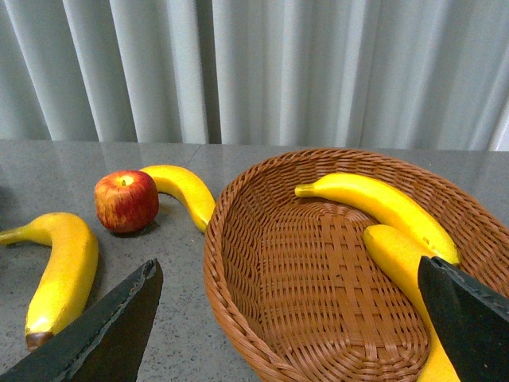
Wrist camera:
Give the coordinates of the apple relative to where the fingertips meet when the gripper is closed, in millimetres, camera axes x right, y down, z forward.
[-151, -22, 250]

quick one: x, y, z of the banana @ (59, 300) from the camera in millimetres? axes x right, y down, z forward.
[-153, 82, 245]

